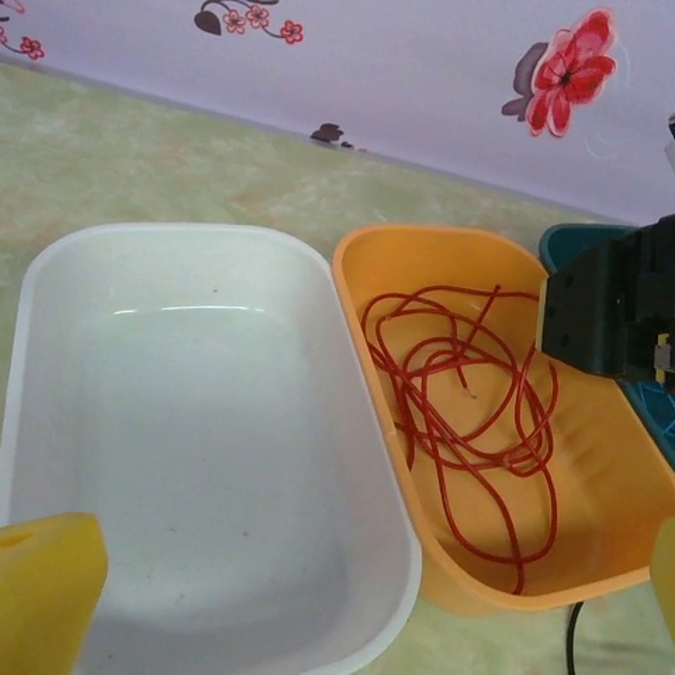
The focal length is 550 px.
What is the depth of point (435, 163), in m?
0.584
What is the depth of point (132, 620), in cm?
24.6
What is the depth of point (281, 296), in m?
0.361
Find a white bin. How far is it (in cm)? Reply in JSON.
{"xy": [27, 422], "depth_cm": 23.5}
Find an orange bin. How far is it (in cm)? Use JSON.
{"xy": [625, 464], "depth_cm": 32.6}
